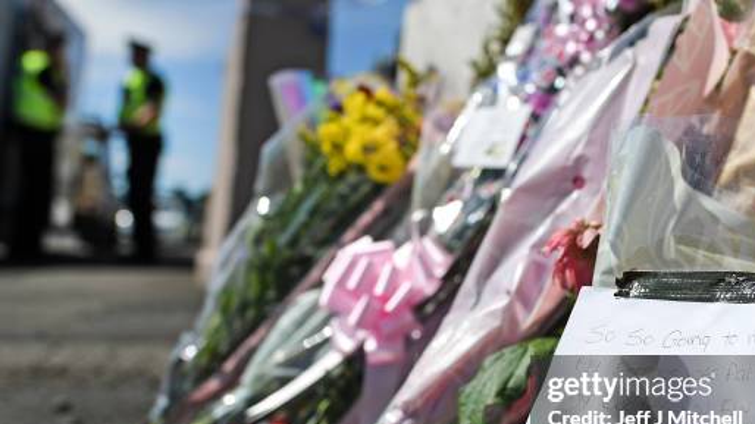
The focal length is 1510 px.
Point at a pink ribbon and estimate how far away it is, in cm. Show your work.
Pixel: (381, 294)
Edge pixels: (340, 349), (423, 238)
Span in the image = sqrt((423 - 340)**2 + (349 - 238)**2) = 139 px
Real span ~ 12.6 cm
Distance = focal length * real span / span in the image = 1510 * 12.6 / 139 = 136.9 cm
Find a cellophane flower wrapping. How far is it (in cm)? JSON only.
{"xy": [519, 254], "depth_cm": 119.3}
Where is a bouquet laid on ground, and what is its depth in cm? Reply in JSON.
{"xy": [284, 245], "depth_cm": 159.9}
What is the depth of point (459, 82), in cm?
163.7
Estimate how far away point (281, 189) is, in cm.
166.6
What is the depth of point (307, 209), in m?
1.59
